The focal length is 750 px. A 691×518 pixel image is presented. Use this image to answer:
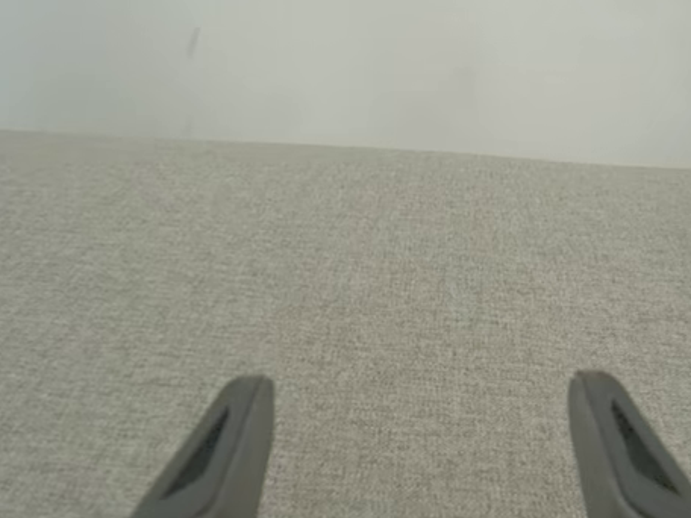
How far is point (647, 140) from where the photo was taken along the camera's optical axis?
19.55 inches

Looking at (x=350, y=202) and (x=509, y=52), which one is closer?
(x=350, y=202)

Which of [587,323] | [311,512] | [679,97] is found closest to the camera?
[311,512]

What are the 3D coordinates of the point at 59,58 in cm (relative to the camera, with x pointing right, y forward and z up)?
(-18.7, 54.2, 13.0)

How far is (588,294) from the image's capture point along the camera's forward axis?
0.222 metres

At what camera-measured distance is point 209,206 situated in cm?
28.2

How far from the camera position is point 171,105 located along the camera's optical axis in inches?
21.41

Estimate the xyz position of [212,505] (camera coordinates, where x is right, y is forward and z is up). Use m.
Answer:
(-0.015, 0.082, -0.027)

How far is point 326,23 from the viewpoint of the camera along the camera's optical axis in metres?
0.503

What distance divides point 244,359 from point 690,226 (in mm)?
178

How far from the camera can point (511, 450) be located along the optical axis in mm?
163

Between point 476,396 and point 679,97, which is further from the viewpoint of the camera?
point 679,97

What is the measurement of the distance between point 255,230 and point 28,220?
7.5cm

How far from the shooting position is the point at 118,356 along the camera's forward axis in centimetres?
19.5

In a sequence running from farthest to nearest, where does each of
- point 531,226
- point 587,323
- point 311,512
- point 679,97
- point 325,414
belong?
1. point 679,97
2. point 531,226
3. point 587,323
4. point 325,414
5. point 311,512

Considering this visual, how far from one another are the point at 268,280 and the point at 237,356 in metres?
0.039

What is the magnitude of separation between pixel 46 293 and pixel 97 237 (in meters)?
0.037

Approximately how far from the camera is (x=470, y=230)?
0.263 metres

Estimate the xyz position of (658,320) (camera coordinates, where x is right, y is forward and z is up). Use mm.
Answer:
(92, 208, -17)

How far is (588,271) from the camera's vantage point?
0.235 m

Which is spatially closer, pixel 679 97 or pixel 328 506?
pixel 328 506

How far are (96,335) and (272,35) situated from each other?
0.349 meters

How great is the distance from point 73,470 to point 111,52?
1.395 ft
